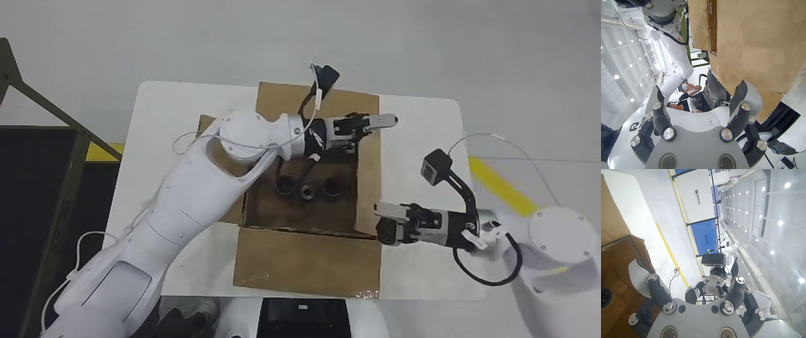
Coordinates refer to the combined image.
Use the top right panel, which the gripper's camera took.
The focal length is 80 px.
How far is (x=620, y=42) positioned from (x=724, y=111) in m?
7.055

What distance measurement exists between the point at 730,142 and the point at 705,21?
0.370 meters

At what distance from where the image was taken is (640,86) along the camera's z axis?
5.674 metres

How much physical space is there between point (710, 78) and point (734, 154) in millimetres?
747

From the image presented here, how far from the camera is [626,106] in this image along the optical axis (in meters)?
4.271

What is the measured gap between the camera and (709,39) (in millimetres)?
318

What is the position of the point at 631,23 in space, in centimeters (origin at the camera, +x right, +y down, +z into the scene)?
(-455.5, -385.6, 462.2)

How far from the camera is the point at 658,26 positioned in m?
0.162

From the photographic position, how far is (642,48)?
6.376m

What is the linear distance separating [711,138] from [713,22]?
36.4 centimetres

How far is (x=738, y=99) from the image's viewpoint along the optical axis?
0.276ft

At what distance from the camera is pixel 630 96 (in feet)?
15.679

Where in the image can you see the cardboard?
(753, 48)

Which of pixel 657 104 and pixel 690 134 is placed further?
pixel 657 104

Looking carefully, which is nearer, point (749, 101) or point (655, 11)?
point (749, 101)

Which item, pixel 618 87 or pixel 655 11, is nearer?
pixel 655 11

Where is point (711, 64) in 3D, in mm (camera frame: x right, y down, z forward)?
(55, -81, 373)

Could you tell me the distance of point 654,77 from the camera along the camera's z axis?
7250 millimetres
